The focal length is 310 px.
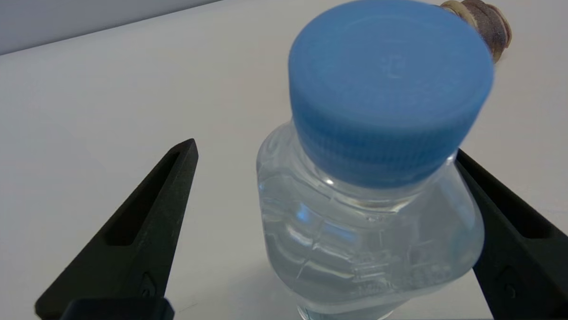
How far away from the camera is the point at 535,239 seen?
73mm

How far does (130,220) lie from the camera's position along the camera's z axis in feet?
0.28

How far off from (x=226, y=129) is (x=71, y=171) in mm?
132

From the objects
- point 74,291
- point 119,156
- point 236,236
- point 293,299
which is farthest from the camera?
point 119,156

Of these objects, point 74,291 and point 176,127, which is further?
point 176,127

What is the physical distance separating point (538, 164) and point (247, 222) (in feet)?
0.71

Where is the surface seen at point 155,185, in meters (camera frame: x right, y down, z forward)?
(-0.040, 0.008, 0.096)

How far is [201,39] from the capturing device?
0.33 metres

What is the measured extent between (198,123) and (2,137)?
18.1 centimetres

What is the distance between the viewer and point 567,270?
0.07 meters

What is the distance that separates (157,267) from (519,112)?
0.942 ft

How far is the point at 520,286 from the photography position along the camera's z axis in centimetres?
7.1

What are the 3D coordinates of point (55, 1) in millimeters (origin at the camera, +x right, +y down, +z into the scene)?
(-244, -169, 332)

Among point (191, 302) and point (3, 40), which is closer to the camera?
point (191, 302)

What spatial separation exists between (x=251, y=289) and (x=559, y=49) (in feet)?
1.13

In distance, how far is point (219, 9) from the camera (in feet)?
1.18

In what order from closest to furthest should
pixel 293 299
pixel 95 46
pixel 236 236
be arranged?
pixel 293 299, pixel 236 236, pixel 95 46

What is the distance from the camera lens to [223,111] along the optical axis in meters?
0.27

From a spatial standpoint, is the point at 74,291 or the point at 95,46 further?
the point at 95,46

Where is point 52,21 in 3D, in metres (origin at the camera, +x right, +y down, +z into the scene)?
(-0.259, -0.155, 0.348)

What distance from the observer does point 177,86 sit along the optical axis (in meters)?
0.30

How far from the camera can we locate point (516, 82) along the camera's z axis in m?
0.26

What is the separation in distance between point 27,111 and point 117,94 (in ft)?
0.28
